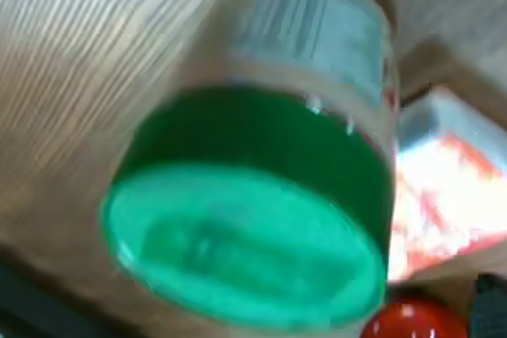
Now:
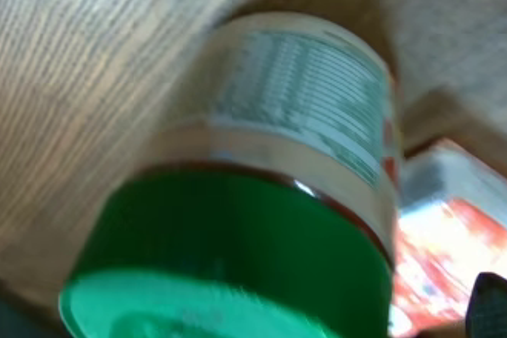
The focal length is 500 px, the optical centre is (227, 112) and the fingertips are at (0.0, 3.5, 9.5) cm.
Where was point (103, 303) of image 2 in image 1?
[141, 207]
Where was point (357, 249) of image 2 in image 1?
[363, 156]
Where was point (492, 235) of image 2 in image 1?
[480, 168]
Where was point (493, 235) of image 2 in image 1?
[481, 168]
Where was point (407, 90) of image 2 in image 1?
[404, 40]
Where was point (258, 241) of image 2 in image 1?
[279, 140]
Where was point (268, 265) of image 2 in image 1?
[287, 158]
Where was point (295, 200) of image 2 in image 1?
[309, 110]
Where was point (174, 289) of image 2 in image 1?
[205, 182]
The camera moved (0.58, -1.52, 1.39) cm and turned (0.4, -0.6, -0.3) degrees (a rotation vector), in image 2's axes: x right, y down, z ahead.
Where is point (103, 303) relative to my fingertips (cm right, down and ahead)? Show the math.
Same point in image 1: (141, 207)
Lens distortion: small
Without the rotation = (141, 207) rotated by (-0.4, 0.6, 0.3) degrees = (146, 210)
Parallax in y = 210 − 303 = -93 px
Pixels from centre = 210 − 112 = 98 px
Depth = (focal length × move down − pixels from centre × move ahead) ÷ parallax = (500 × (-1.52) − 98 × 1.39) ÷ (-93) = (-760 − 136.22) ÷ (-93) = -896.22 ÷ (-93) = 9.6 cm
Right of the camera = (x − centre x) × depth ÷ focal length = (103 − 227) × 9.6 ÷ 500 = -2.4 cm
Down from the camera = (y − centre y) × depth ÷ focal length = (303 − 112) × 9.6 ÷ 500 = 3.7 cm
From the fingertips = (right, down, depth) − fingertips = (-2.4, 3.7, 9.6) − (0.0, 3.5, 9.5) = (-2.4, 0.2, 0.1) cm
Between the fingers? maybe
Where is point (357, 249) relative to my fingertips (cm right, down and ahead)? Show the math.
Same point in image 1: (363, 156)
Lens distortion: small
Without the rotation = (363, 156) rotated by (-0.4, 0.6, 0.3) degrees = (368, 160)
Parallax in y = 160 − 249 = -89 px
Pixels from centre = 160 − 112 = 48 px
Depth = (focal length × move down − pixels from centre × move ahead) ÷ parallax = (500 × (-1.52) − 48 × 1.39) ÷ (-89) = (-760 − 66.72) ÷ (-89) = -826.72 ÷ (-89) = 9.3 cm
Right of the camera = (x − centre x) × depth ÷ focal length = (357 − 227) × 9.3 ÷ 500 = 2.4 cm
Down from the camera = (y − centre y) × depth ÷ focal length = (249 − 112) × 9.3 ÷ 500 = 2.5 cm
From the fingertips = (right, down, depth) − fingertips = (2.4, 2.5, 9.3) − (0.0, 3.5, 9.5) = (2.4, -1.0, -0.2) cm
Between the fingers? maybe
